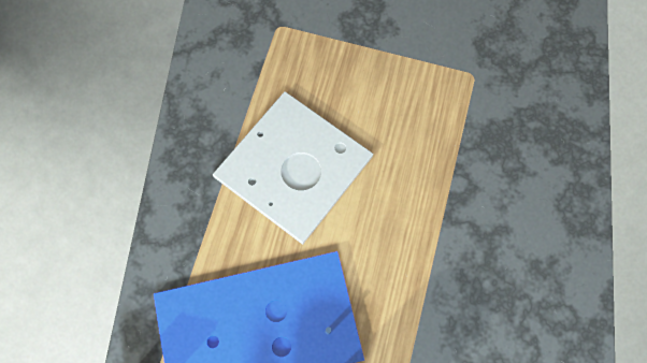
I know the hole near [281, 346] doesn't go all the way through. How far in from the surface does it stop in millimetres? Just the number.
7
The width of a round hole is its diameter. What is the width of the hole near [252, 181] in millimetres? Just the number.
10
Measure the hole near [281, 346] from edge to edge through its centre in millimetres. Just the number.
22
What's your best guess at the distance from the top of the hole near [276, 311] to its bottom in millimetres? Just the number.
4
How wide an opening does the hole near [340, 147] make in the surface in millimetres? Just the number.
15
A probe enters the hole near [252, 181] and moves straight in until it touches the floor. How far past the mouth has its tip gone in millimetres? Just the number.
8
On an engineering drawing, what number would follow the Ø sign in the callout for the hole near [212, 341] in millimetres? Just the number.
14
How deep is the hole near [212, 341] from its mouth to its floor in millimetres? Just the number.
8
